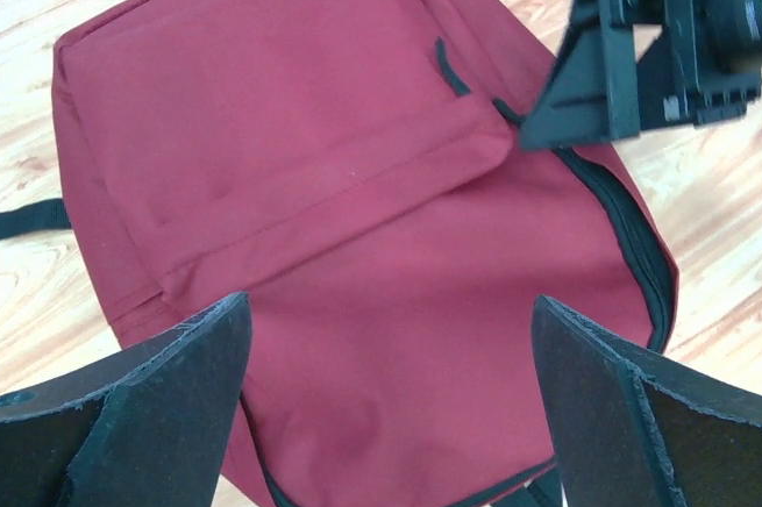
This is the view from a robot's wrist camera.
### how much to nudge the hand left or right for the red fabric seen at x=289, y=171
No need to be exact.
0.07 m left

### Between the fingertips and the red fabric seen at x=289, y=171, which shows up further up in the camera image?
the red fabric seen at x=289, y=171

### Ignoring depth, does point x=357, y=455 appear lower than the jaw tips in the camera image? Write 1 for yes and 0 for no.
1

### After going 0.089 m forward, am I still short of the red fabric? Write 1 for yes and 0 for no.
1

